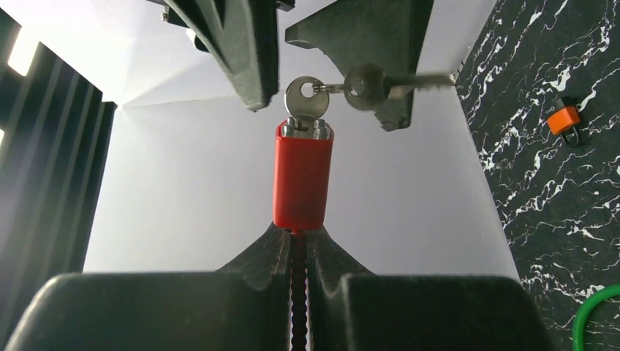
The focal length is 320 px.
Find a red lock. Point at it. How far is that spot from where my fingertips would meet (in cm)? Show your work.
Where the fingertips would meet: at (299, 216), depth ≈ 14.9 cm
Red lock: at (304, 134), depth ≈ 10.1 cm
Ahead = object depth - fingertip depth = 10.1 - 14.9 = -4.8 cm
Right of the fingertips ≈ 0.2 cm
Down from the fingertips ≈ -3.2 cm
Straight-line distance = √(ahead² + right² + down²) = √((-4.8)² + 0.2² + (-3.2)²) = 5.8 cm
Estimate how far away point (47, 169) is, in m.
1.94
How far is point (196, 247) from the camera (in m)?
0.75
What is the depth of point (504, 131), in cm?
63.2
